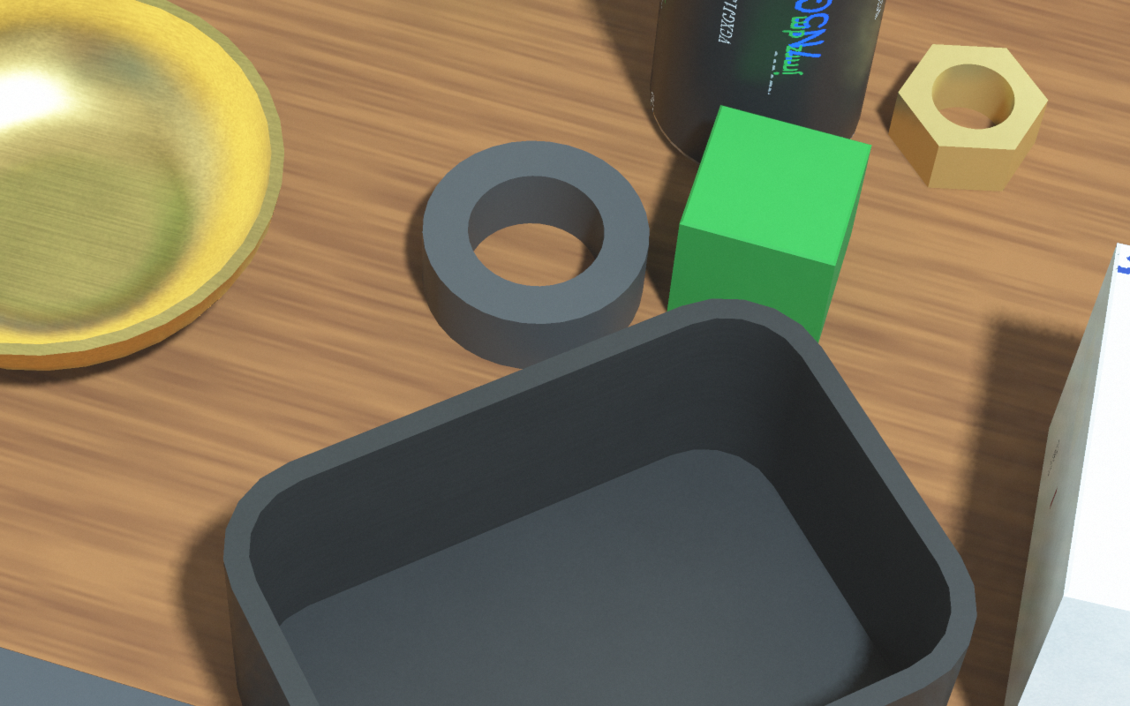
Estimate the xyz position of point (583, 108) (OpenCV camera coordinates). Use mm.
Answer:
(5, -61, 690)

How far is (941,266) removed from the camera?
0.668 m

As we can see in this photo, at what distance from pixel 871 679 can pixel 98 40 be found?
0.243 meters

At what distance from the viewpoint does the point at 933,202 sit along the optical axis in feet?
2.226

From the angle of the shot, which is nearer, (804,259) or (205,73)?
(804,259)

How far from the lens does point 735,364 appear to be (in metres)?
0.602

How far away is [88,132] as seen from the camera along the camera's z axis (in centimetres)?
67.2

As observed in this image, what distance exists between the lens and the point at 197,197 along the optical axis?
66.1 cm

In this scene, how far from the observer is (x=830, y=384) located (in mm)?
580

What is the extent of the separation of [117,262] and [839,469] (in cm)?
18.2

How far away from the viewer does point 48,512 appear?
0.618 m

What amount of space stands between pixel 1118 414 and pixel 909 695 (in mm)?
72

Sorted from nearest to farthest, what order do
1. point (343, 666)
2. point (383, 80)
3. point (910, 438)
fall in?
point (343, 666) → point (910, 438) → point (383, 80)

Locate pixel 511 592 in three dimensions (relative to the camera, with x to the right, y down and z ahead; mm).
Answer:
(-12, 53, 609)

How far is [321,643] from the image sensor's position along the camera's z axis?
0.599 metres

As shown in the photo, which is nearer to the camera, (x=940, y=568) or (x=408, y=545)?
(x=940, y=568)

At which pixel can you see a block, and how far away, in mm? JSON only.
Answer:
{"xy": [769, 217], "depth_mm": 628}

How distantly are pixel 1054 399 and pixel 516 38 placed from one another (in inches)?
6.51
